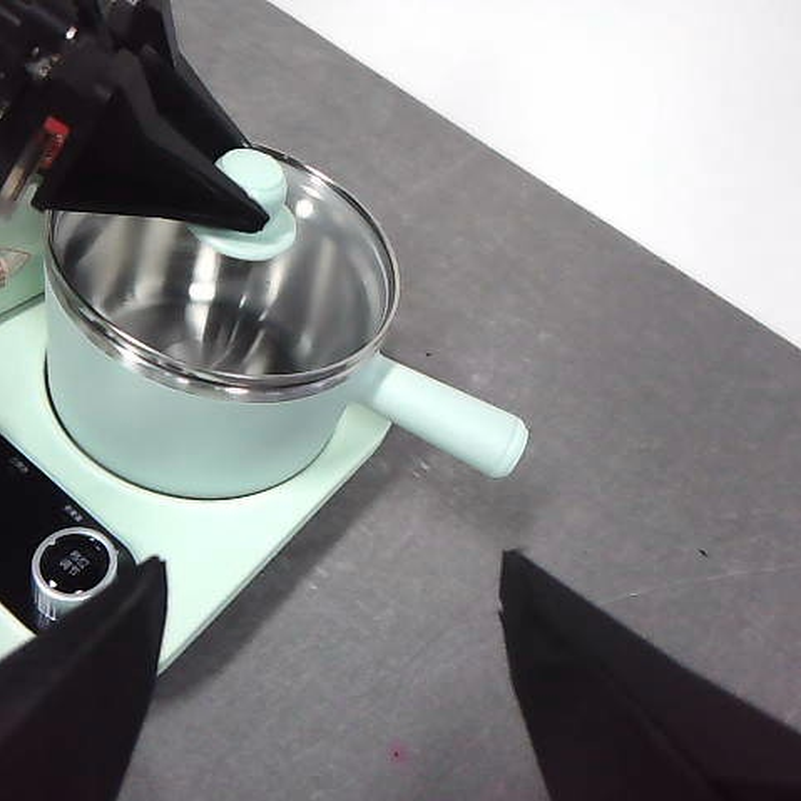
In the camera image, is it false that the steamer at column 188, row 418 isn't on the lid at column 320, row 216's left?
Answer: yes
If this photo were flipped vertically, top to bottom, would the lid at column 320, row 216 be on the right or left side of the steamer at column 188, row 418?
Answer: right
